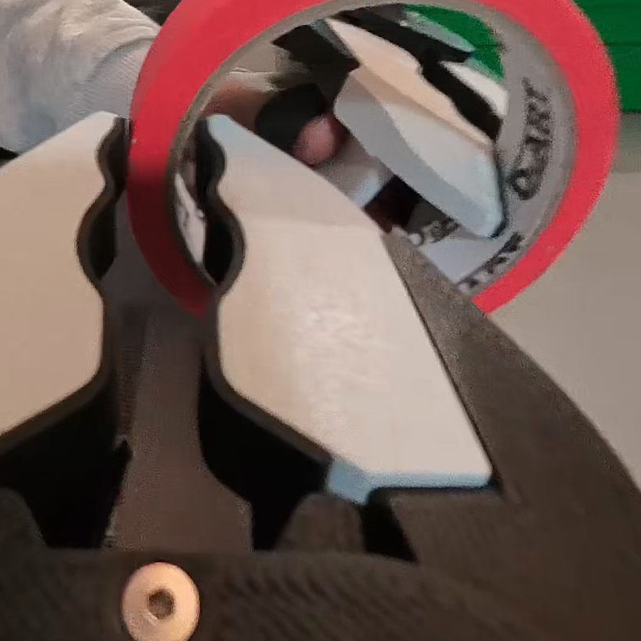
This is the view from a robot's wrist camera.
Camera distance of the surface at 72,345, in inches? 3.0 in
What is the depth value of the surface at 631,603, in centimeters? 7.1 cm
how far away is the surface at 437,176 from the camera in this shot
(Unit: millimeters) 158 mm
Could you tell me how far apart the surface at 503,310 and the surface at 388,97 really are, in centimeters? 16.7 cm
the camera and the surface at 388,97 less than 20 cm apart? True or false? true
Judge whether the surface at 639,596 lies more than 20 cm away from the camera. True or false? false
